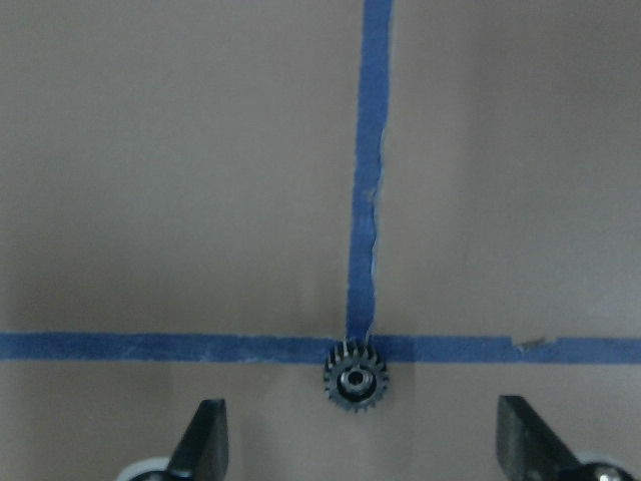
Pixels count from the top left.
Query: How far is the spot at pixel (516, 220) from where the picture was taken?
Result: Close to 159 millimetres.
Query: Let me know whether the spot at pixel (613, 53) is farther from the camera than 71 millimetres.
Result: yes
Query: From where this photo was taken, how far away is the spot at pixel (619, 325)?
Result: The spot at pixel (619, 325) sits about 167 millimetres away.
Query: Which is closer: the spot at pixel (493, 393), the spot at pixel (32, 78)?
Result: I'd say the spot at pixel (32, 78).
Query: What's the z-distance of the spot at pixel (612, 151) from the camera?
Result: It's roughly 156 millimetres from the lens.
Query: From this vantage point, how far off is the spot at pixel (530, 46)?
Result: 149 millimetres or so.
